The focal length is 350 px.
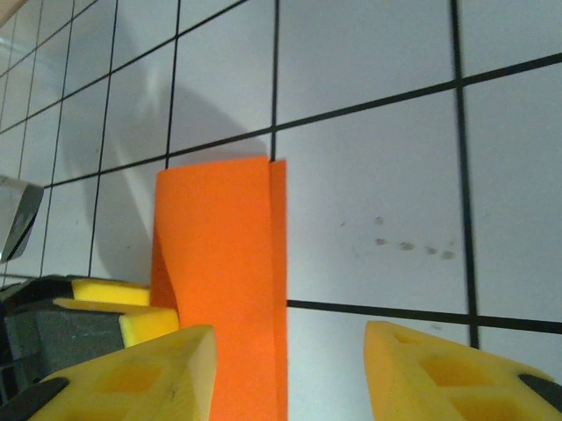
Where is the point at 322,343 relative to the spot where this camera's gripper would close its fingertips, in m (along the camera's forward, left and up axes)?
(0.078, -0.019, -0.029)

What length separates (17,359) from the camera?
0.499 feet

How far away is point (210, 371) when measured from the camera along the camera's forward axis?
89mm

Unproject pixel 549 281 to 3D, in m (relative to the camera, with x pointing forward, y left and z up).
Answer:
(0.124, -0.097, -0.024)

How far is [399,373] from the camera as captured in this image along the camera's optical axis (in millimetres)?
65

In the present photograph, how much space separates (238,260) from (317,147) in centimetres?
7.8

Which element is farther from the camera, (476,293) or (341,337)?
(341,337)

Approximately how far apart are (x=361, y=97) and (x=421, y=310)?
0.350 feet

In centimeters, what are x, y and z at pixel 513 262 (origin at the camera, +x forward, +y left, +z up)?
(13.1, -8.8, -1.8)

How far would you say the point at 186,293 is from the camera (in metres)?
0.217

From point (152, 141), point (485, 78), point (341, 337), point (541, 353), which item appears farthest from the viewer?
point (152, 141)

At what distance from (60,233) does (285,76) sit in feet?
0.940

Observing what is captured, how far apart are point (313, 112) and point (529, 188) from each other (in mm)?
108

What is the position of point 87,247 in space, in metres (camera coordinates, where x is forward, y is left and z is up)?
(0.314, 0.176, -0.031)

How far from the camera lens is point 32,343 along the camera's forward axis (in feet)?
0.505

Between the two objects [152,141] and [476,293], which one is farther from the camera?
[152,141]

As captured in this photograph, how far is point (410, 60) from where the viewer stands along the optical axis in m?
0.164

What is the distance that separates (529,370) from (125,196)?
289 millimetres

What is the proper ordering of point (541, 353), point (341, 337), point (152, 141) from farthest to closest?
point (152, 141) > point (341, 337) > point (541, 353)

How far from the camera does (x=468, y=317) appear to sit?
13.7 centimetres

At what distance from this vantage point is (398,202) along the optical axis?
159mm

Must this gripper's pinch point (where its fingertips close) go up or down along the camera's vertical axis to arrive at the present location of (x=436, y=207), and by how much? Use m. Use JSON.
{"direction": "up", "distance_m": 0.037}

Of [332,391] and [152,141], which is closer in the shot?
[332,391]

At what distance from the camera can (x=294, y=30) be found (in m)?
0.208

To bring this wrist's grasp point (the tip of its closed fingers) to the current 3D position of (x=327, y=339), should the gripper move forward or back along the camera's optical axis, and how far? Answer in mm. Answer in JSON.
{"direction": "forward", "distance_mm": 76}

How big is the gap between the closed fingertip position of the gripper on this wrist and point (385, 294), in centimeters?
7.8

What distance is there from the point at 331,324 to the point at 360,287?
0.024m
